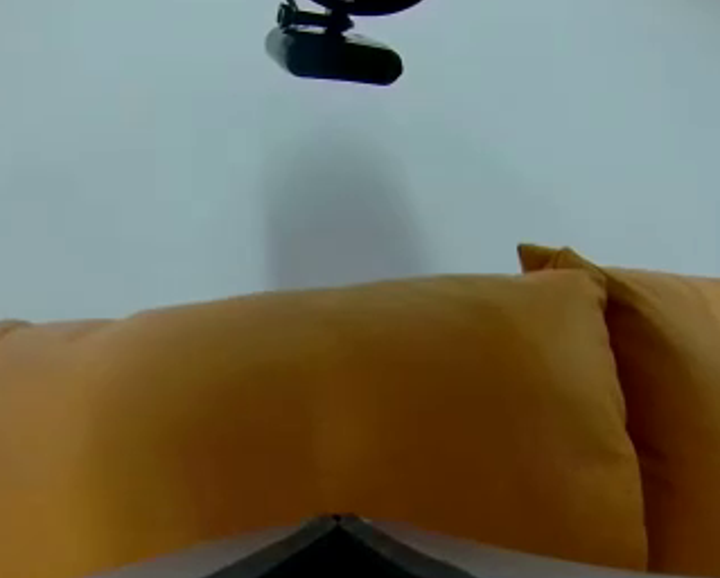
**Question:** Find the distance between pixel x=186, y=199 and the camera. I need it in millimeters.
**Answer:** Maybe 382 millimeters.

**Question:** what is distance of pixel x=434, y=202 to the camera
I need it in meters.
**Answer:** Its depth is about 0.424 meters.

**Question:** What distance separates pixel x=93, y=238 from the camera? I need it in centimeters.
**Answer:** 35.6 centimeters or so.

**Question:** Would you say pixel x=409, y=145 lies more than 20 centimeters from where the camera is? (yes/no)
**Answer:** Yes.

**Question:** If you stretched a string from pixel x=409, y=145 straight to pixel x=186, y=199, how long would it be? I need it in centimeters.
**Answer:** 28.5 centimeters or so.

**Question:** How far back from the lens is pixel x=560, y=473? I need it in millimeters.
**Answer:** 135 millimeters.

